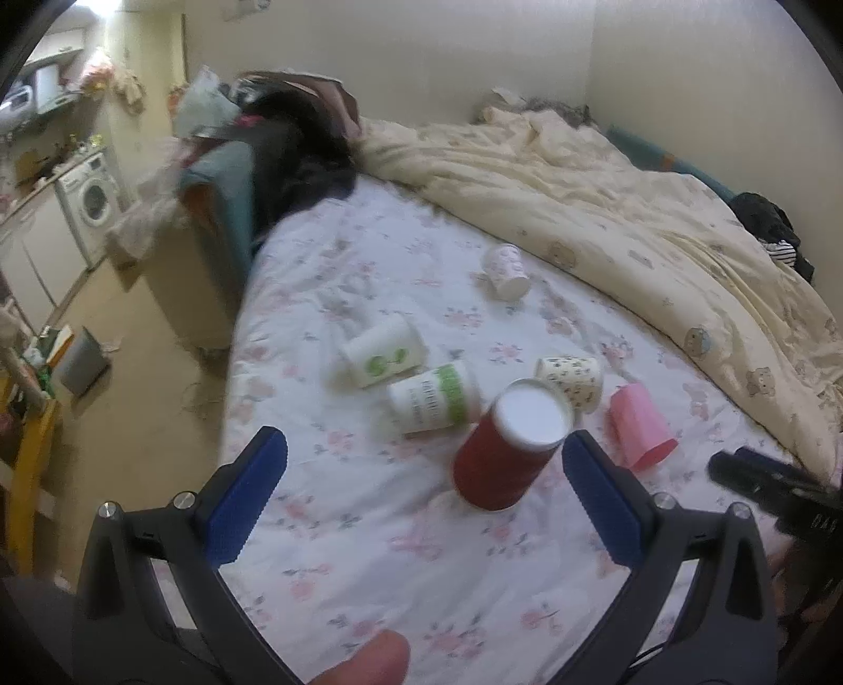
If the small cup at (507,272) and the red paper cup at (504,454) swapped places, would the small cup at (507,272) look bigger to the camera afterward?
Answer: yes
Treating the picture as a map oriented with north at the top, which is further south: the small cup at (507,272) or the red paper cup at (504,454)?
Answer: the red paper cup
